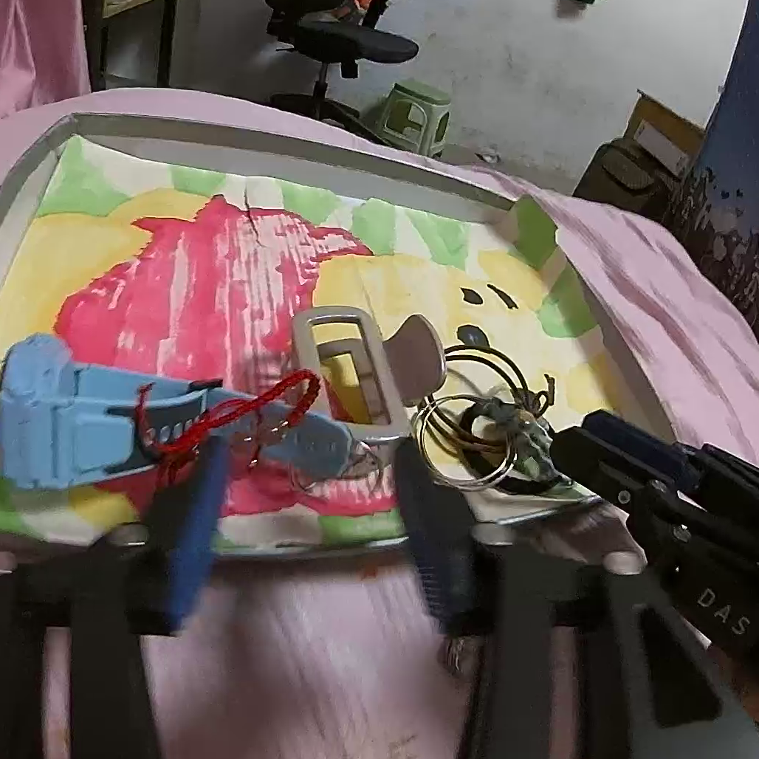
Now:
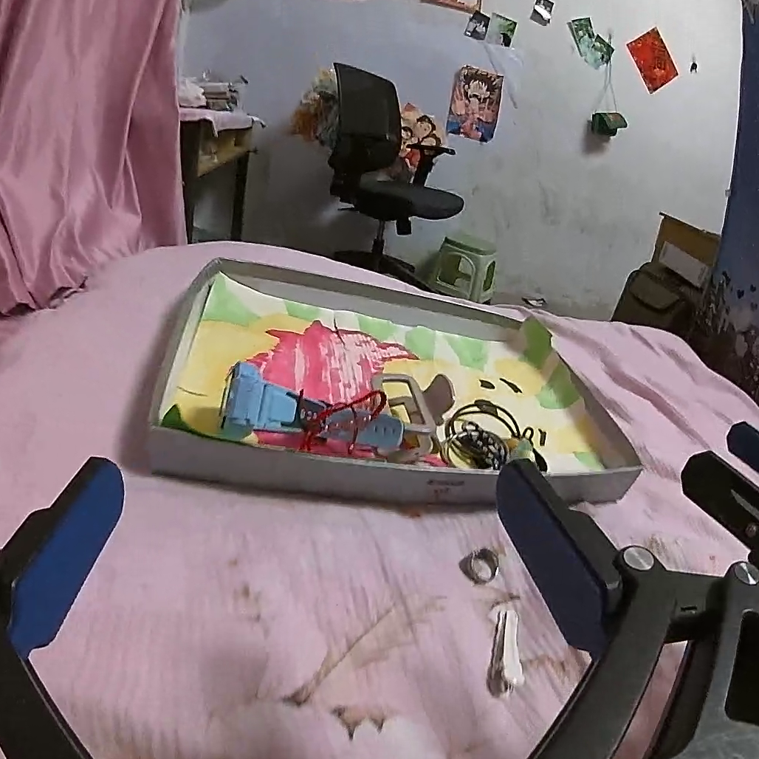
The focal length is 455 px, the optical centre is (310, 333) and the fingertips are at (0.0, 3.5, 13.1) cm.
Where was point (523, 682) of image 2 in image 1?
out of view
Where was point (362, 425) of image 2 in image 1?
[270, 440]
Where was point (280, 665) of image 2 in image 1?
out of view
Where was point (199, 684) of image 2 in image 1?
out of view
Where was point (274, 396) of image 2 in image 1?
[78, 426]
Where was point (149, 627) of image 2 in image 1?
out of view
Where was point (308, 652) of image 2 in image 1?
out of view
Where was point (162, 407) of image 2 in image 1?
out of view
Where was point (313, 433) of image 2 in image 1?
[176, 464]
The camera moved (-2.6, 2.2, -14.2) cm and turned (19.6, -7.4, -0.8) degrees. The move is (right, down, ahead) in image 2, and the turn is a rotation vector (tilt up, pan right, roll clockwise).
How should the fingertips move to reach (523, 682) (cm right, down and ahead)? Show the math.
In image 1: out of view, so can't triangulate
Estimated depth ≈ 14.3 cm
Right of the camera ≈ 9.6 cm
Down from the camera ≈ 15.8 cm
From the fingertips = (right, down, depth) - fingertips = (9.6, 15.8, 14.3) - (0.0, 3.5, 13.1) = (9.6, 12.3, 1.2) cm
Would the fingertips close on that exact spot? no
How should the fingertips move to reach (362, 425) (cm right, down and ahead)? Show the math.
In image 1: (270, 440)
Lens distortion: small
Without the rotation = (270, 440) rotated by (-19.6, 7.4, 0.8) degrees = (325, 626)
Disparity in y = 626 - 425 = 201 px
Pixels from centre = 626 - 333 = 293 px
Depth = (focal length * move down - pixels from centre * move ahead) / disparity = (455 * 2.2 - 293 * (-14.2)) / 201 = (1001 - (-4160.6)) / 201 = 5161.6 / 201 = 25.7 cm
Right of the camera = (x - centre x) * depth / focal length = (362 - 310) * 25.7 / 455 = 2.9 cm
Down from the camera = (y - centre y) * depth / focal length = (425 - 333) * 25.7 / 455 = 5.2 cm
From the fingertips = (right, down, depth) - fingertips = (2.9, 5.2, 25.7) - (0.0, 3.5, 13.1) = (2.9, 1.7, 12.6) cm
Would the fingertips close on that exact spot? no
